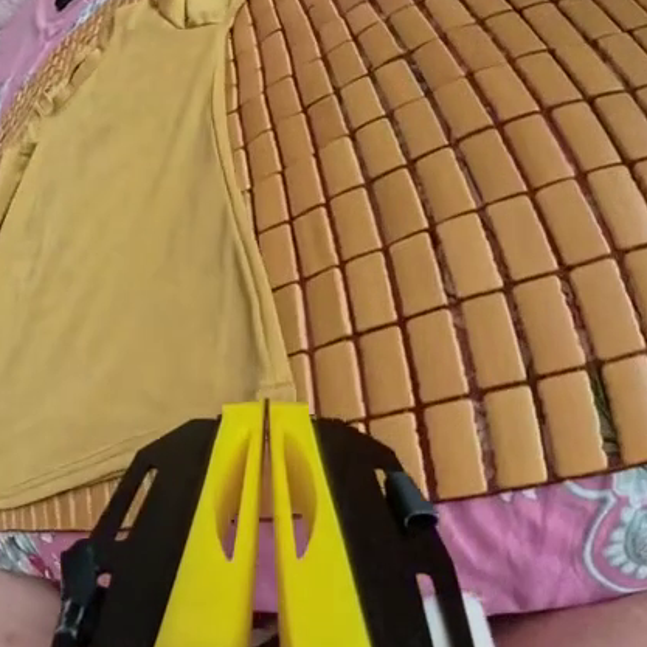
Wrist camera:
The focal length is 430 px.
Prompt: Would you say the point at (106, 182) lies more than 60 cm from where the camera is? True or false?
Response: false

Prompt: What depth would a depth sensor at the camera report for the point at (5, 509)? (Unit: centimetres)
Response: Somewhere near 36.0 cm.

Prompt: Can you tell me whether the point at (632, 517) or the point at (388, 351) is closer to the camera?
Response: The point at (632, 517) is closer to the camera.

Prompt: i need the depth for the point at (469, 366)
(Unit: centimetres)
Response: The point at (469, 366) sits about 19.6 cm away.

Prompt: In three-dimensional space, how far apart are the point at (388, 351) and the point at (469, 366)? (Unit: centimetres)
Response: About 4.1 cm.

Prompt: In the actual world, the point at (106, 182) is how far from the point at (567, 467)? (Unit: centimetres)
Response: approx 45.5 cm

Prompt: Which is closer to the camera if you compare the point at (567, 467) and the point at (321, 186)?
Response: Should be the point at (567, 467).

